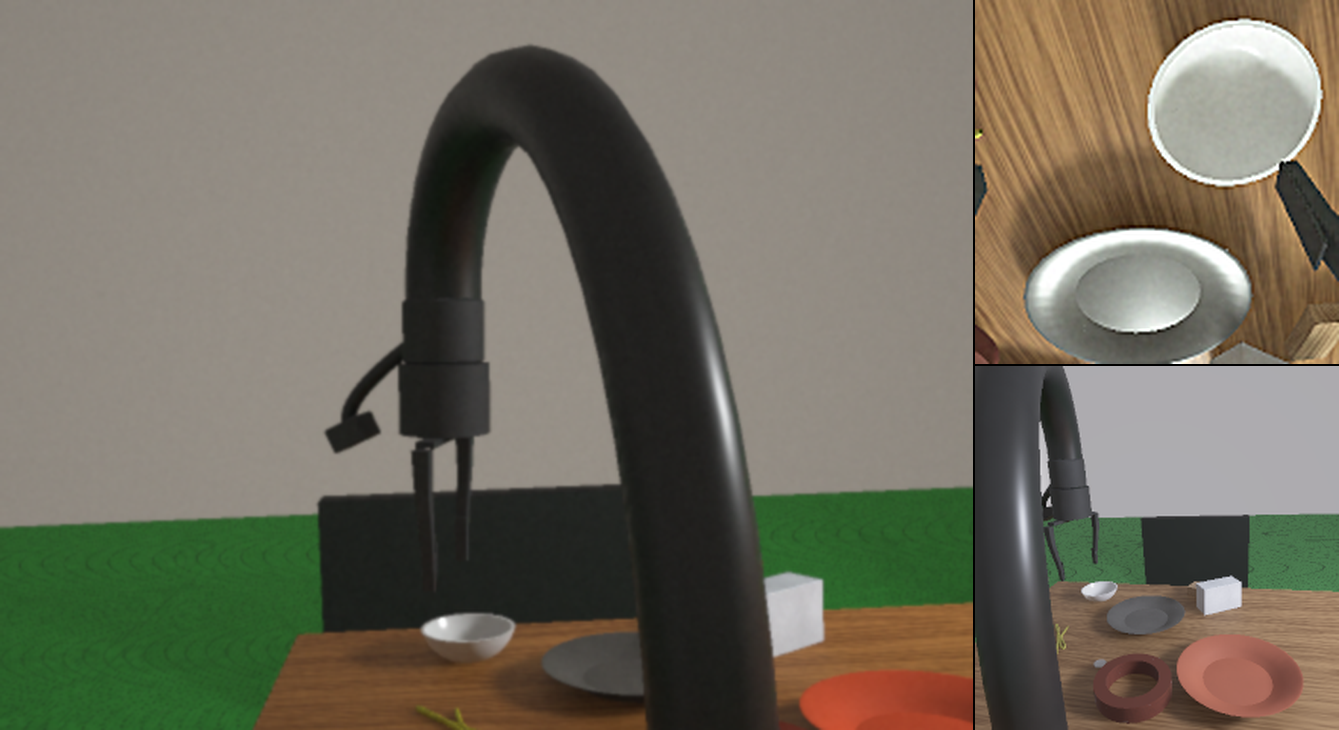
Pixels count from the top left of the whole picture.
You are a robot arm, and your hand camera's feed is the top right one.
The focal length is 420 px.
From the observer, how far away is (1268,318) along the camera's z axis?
13.16 inches

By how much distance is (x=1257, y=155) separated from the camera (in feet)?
0.724

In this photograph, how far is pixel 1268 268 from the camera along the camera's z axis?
29.7 centimetres

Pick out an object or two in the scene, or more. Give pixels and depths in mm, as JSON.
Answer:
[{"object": "block", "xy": [1317, 330], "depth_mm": 316}, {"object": "bowl", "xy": [1234, 102], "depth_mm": 216}, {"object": "plate", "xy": [1137, 298], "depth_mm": 299}]

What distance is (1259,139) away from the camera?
0.728 ft

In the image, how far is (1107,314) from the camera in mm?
308
